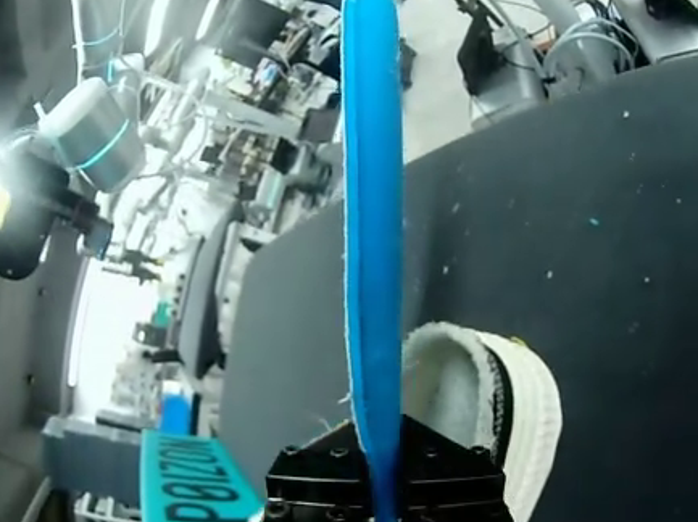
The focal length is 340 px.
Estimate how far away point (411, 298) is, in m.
0.231
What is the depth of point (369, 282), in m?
0.068
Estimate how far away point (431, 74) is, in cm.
170.2
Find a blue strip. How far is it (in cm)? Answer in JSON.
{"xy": [371, 107], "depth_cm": 5.7}
